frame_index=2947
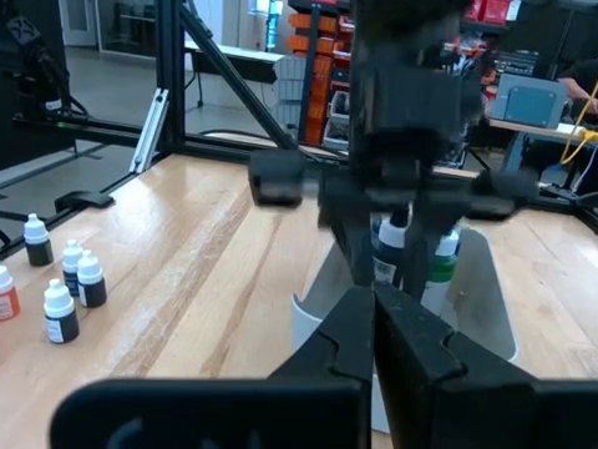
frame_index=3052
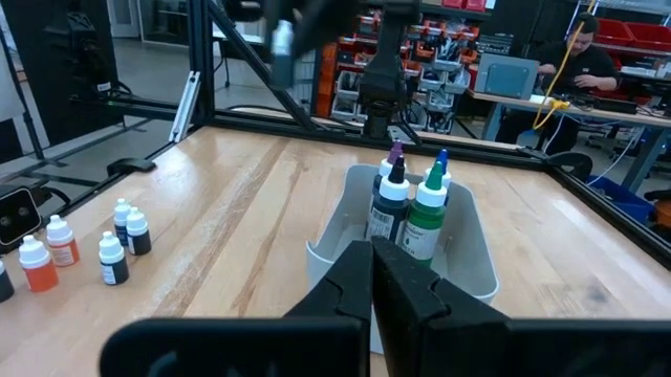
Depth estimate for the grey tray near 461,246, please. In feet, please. 1.1
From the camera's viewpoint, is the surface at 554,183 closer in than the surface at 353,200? no
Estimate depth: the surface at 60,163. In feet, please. 7.1
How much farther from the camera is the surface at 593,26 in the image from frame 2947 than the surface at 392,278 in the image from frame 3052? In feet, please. 11.1
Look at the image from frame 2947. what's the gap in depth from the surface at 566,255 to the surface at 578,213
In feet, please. 0.5
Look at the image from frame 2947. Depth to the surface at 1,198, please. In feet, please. 7.3
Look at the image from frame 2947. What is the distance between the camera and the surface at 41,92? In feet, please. 2.3
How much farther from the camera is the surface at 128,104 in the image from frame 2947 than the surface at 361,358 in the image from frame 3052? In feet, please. 11.2
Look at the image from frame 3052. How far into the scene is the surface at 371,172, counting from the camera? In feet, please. 1.3
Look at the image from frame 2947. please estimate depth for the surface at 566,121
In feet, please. 7.0
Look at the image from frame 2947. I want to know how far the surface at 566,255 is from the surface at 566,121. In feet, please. 6.7
